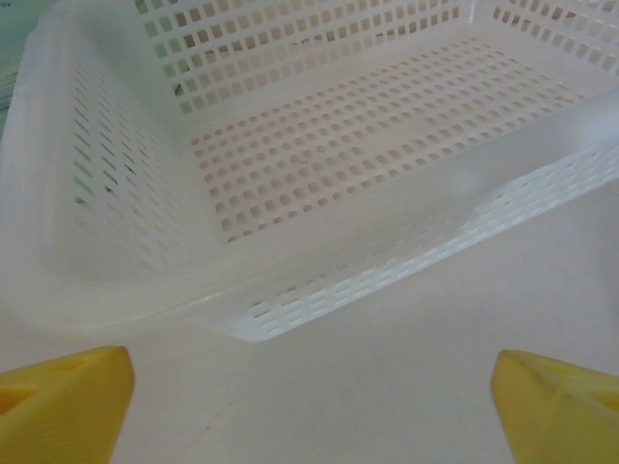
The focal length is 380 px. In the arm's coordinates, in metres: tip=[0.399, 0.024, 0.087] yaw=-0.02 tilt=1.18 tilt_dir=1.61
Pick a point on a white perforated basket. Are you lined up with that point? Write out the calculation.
White perforated basket: pixel (319, 156)
Spot straight below the gripper: (337, 437)
Offset right in the picture ≈ -0.004 m
Offset up in the picture ≈ 0.165 m
Picture right, in the arm's axes = (cos(yaw), sin(yaw)) = (cos(-0.02), sin(-0.02)) = (1.000, -0.020)
Picture up, in the arm's axes = (-sin(yaw), cos(yaw)) = (0.020, 1.000)
Move = offset right × picture right + offset up × picture up = -0.004 × (1.000, -0.020) + 0.165 × (0.020, 1.000) = (-0.001, 0.165) m
Goal = tip + move = (0.399, 0.024) + (-0.001, 0.165) = (0.398, 0.189) m
Distance to move = √((-0.001)² + 0.165²) = 0.165 m
Lined up (within 0.02 m)? 0.165 ≥ 0.02, so no
